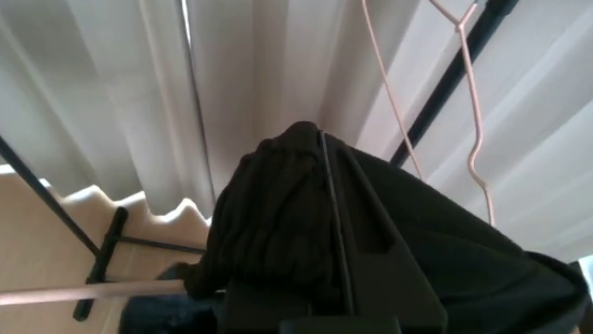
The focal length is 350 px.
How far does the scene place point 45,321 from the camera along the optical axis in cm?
111.3

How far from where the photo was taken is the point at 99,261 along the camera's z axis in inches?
49.24

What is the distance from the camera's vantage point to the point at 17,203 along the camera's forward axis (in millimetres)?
1317

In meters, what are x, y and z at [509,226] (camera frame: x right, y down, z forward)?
(0.709, 0.196, 1.164)

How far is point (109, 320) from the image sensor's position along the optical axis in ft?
3.754

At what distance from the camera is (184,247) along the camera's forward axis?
52.34 inches

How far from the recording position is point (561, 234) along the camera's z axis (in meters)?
1.155

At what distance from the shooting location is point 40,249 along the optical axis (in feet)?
4.057

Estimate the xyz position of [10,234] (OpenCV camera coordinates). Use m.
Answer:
(-1.089, 0.257, 1.247)

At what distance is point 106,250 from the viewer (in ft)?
4.193

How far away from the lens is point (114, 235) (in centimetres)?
131.1
